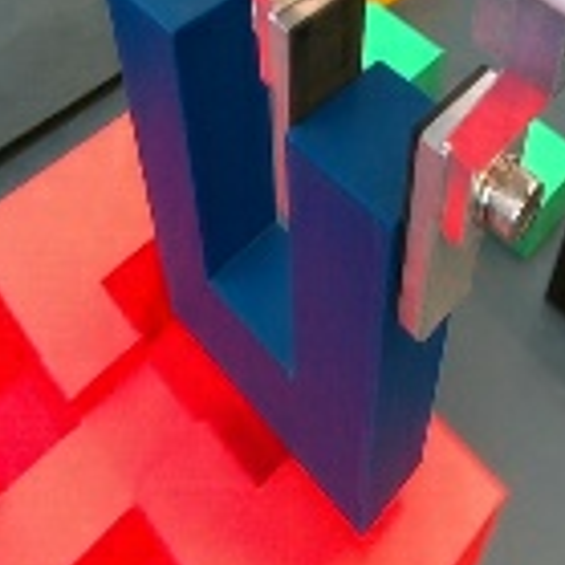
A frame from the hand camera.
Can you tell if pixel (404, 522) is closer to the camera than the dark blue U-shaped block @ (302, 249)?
no
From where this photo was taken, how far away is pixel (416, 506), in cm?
21.8 centimeters
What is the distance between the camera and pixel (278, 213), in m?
0.211 meters
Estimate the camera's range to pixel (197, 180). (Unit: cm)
18.5 centimeters
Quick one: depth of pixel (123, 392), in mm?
259 millimeters
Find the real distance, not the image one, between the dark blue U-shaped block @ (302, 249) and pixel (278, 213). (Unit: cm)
6.1 centimeters
